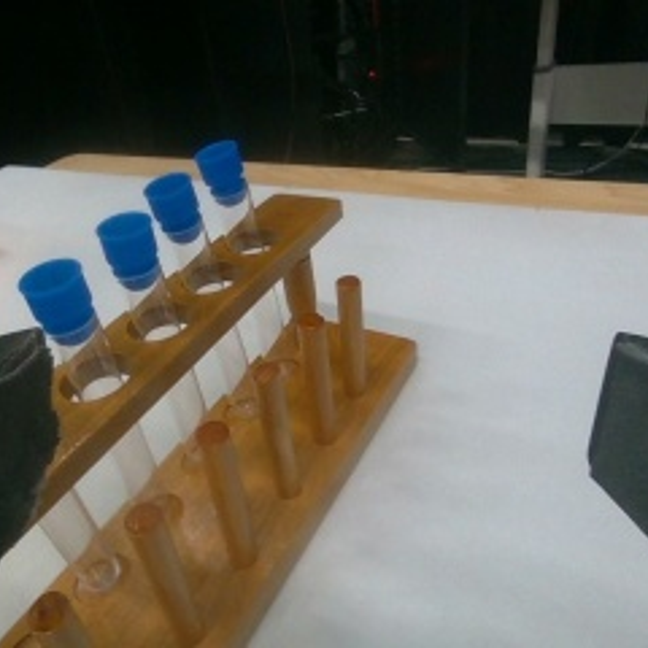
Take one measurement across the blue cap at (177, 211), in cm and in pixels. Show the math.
Actual span ≈ 2.4 cm
Endpoints: (162, 175), (191, 242)
Span in the image = √((191 - 162)² + (242 - 175)²) = 73 px
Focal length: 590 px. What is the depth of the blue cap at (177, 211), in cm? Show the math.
Distance from the camera = focal length · actual span / span in the image = 590 · 2.4 / 73 = 19.4 cm
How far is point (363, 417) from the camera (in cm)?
24.5
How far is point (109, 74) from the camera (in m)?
1.556
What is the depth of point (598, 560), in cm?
19.0
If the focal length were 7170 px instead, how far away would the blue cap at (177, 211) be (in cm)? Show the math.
Distance from the camera = focal length · actual span / span in the image = 7170 · 2.4 / 73 = 235.7 cm
